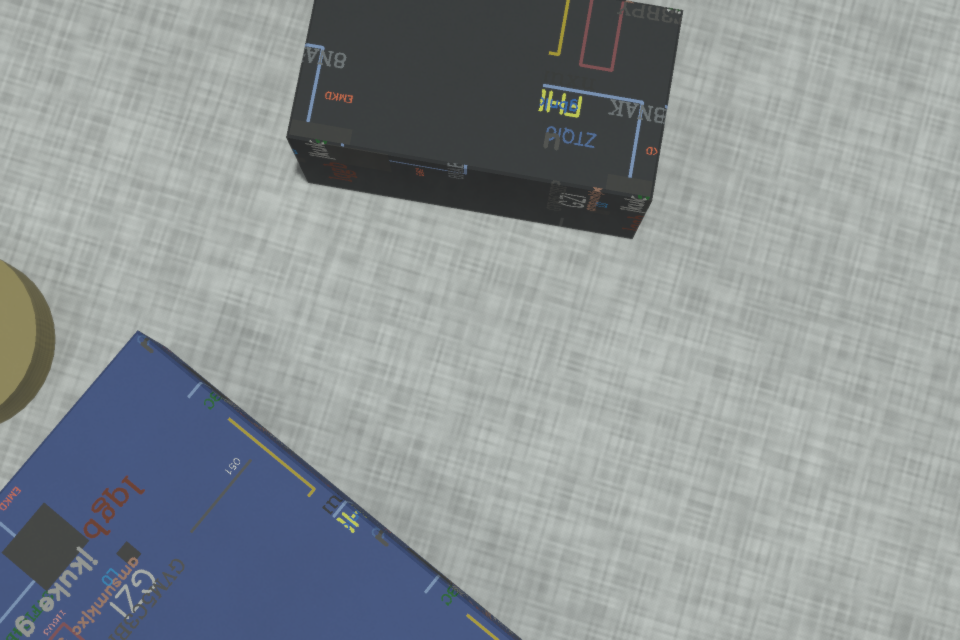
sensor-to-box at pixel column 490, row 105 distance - 39cm
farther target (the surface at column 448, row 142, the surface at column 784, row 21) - The surface at column 784, row 21
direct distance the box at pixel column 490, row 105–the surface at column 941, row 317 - 16cm
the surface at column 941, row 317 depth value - 43cm
